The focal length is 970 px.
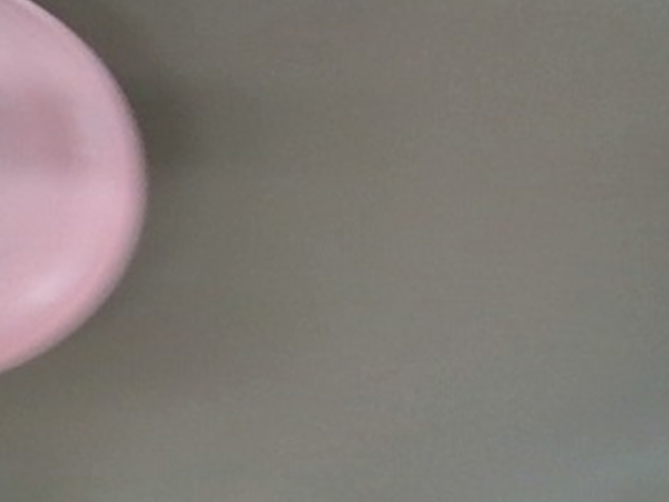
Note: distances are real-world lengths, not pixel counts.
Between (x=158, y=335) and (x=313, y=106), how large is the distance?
14.2 centimetres

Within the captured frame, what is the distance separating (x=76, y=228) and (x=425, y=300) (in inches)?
7.85

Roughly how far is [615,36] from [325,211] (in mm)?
167

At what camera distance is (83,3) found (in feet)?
1.264

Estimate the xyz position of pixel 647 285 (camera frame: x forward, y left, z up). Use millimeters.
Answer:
(587, -185, -20)

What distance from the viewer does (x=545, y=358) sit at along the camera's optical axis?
1.940 ft

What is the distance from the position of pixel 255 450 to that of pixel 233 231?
14.9 centimetres

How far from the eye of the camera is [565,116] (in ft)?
1.634

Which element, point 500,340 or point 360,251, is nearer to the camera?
point 360,251

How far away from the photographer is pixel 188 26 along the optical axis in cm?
40.6

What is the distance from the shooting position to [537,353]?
0.588 metres

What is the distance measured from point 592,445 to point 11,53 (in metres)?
0.456

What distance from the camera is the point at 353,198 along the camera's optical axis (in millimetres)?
482

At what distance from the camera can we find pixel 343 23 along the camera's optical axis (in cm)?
42.9

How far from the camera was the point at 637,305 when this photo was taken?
0.593 m

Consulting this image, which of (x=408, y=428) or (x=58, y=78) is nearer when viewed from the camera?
(x=58, y=78)

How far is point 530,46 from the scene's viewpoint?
1.536 feet

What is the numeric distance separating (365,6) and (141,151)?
4.70 inches

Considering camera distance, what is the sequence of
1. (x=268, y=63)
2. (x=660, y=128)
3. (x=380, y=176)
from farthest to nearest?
(x=660, y=128) → (x=380, y=176) → (x=268, y=63)

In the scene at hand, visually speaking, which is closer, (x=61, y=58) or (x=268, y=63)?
(x=61, y=58)

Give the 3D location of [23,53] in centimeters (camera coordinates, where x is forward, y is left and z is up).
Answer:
(38.3, 12.6, 8.0)

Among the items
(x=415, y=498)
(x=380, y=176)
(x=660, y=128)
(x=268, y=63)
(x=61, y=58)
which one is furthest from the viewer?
(x=415, y=498)

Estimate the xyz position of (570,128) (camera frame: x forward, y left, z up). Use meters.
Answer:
(0.503, -0.121, 0.064)
